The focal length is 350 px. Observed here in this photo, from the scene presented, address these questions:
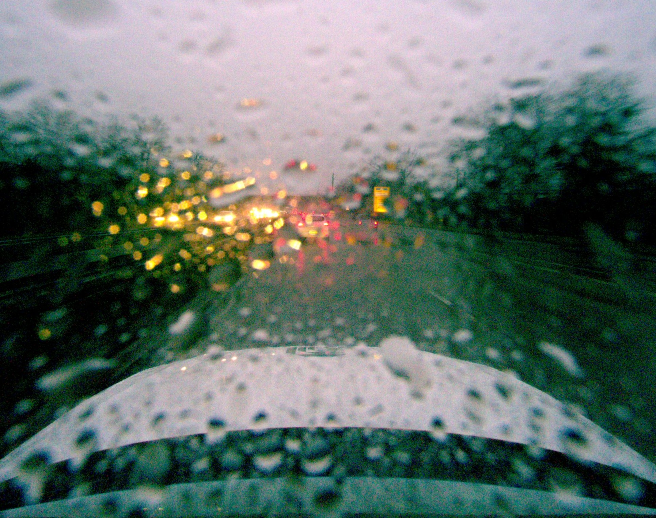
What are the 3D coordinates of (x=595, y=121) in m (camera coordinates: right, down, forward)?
(17.91, -9.18, 23.72)

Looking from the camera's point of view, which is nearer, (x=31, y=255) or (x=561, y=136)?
(x=31, y=255)

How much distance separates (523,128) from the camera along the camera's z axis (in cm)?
2817

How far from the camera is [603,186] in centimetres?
2250

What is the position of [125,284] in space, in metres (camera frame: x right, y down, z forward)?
(-2.93, 0.35, 5.06)

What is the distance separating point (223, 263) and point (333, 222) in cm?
867

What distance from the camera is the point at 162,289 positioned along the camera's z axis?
6.64 m

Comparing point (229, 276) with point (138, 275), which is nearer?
point (138, 275)

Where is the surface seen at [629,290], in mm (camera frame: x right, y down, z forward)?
(5738, 544, 7219)

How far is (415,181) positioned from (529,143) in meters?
30.6

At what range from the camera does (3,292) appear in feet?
12.3

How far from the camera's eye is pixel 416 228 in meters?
59.7

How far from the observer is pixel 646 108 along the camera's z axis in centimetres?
2250

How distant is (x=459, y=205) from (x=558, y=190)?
14.9 meters

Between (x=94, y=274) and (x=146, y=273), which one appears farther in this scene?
(x=146, y=273)

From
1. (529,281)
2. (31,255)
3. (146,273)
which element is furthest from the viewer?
(529,281)

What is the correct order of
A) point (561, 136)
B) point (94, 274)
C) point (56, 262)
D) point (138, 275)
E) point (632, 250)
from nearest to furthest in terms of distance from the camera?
1. point (56, 262)
2. point (94, 274)
3. point (138, 275)
4. point (632, 250)
5. point (561, 136)

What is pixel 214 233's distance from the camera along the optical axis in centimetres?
1083

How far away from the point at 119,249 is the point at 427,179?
189 feet

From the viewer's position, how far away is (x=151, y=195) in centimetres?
4460

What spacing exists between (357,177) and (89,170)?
40.0m

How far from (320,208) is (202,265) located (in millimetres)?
9125

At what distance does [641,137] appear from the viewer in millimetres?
23683
